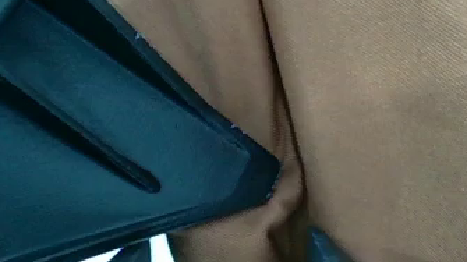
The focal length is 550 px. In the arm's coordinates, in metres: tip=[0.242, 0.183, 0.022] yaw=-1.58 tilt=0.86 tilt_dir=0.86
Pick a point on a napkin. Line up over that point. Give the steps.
Napkin: at (448, 98)
Where the gripper would land: (230, 243)
Error right in the picture ≈ 0.048 m
Error up in the picture ≈ 0.044 m
Picture right, in the arm's axes = (cos(yaw), sin(yaw)) = (cos(-1.58), sin(-1.58)) = (-0.009, -1.000)
Picture up, in the arm's axes = (-sin(yaw), cos(yaw)) = (1.000, -0.009)
Move = error right × picture right + error up × picture up = 0.048 × (-0.009, -1.000) + 0.044 × (1.000, -0.009) = (0.044, -0.048) m
Goal = tip + move = (0.242, 0.183) + (0.044, -0.048) = (0.286, 0.135) m
Length of the move = √(0.044² + (-0.048)²) = 0.065 m
Lined up already (within 0.02 m)? 0.065 ≥ 0.02, so no
